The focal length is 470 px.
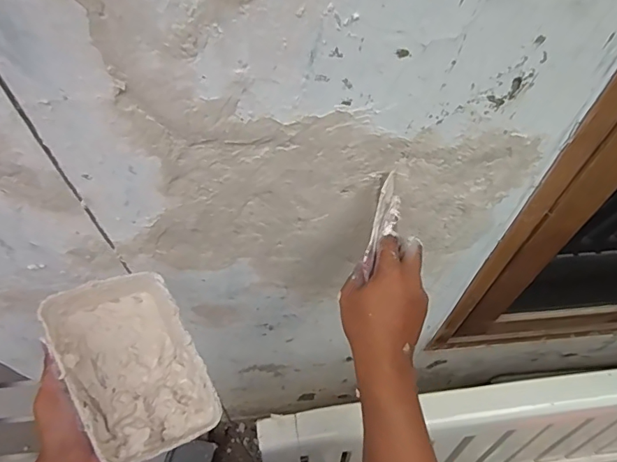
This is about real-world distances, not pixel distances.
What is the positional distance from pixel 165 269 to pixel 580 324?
0.834 metres

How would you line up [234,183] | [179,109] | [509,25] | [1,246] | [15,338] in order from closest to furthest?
1. [509,25]
2. [179,109]
3. [234,183]
4. [1,246]
5. [15,338]

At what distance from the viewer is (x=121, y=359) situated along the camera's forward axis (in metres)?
0.467

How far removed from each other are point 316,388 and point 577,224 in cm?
74.5

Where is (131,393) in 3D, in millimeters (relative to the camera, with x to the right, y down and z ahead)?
(-168, 156, 447)

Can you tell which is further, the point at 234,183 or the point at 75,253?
the point at 75,253

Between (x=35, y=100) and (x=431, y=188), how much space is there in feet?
1.178

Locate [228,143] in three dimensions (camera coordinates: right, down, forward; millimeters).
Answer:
(-68, -75, 416)

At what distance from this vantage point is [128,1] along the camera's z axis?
1.002ft

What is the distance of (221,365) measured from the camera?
89.3cm

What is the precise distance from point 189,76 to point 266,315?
44.6cm

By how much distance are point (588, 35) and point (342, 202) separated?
25.8cm

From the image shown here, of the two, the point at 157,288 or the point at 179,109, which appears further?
the point at 157,288

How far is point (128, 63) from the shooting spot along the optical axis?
0.341 meters

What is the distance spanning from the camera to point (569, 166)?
488mm

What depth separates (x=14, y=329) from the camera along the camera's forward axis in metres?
0.696

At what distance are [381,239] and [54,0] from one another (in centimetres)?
31.6

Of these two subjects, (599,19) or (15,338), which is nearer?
(599,19)

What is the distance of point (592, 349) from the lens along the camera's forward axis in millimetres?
1081

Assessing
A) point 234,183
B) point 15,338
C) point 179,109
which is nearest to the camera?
point 179,109

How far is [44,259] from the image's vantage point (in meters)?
0.540

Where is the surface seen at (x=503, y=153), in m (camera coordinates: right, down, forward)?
(0.190, -0.075, 0.454)

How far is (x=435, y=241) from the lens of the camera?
1.924 ft
